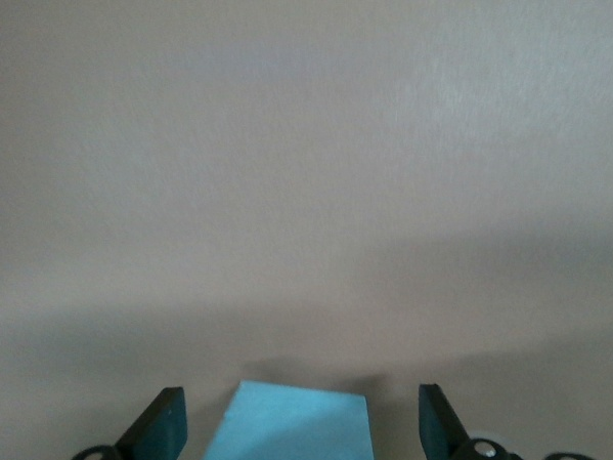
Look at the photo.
You point straight at the cyan block at (285, 437) after moving 7 mm left and 12 mm down.
